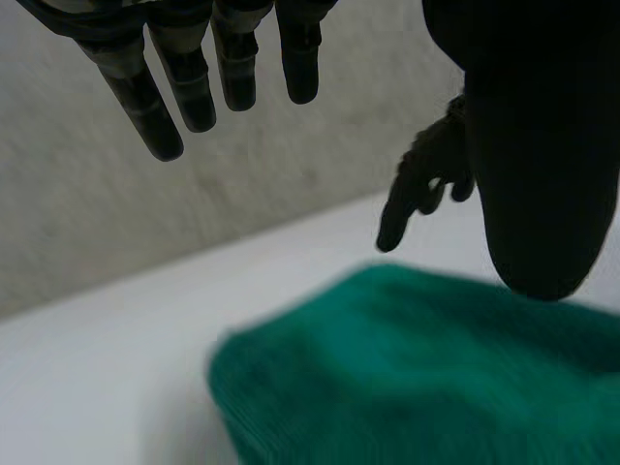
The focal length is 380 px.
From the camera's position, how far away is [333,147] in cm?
71.3

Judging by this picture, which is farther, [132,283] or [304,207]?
[304,207]

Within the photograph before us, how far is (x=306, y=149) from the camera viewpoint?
69.0 centimetres

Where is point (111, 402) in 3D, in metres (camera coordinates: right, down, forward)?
(-0.148, 0.124, 0.280)

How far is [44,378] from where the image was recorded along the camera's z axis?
13.08 inches

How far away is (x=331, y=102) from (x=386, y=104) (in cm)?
12.4

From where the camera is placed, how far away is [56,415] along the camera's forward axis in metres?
0.275

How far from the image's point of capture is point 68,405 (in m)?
0.285

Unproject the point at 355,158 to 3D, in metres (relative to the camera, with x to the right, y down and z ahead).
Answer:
(0.085, -0.150, 0.737)

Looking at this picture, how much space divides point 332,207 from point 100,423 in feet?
1.767

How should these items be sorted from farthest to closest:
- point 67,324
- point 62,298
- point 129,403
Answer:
point 62,298
point 67,324
point 129,403

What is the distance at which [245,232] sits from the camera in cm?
66.1

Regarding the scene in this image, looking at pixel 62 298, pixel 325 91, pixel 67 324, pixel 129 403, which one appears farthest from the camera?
pixel 325 91

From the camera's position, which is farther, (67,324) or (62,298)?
(62,298)

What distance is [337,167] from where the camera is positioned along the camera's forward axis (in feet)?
2.371

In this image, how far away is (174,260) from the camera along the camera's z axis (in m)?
0.614

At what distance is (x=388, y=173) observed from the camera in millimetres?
779

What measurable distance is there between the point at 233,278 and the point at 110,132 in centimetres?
28.8

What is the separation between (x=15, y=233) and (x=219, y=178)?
0.959ft

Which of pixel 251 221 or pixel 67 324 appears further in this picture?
pixel 251 221

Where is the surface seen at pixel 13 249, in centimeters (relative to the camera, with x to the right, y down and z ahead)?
(-40.8, 1.9, 51.6)

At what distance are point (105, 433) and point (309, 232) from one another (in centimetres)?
42.3

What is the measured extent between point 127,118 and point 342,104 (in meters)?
0.369
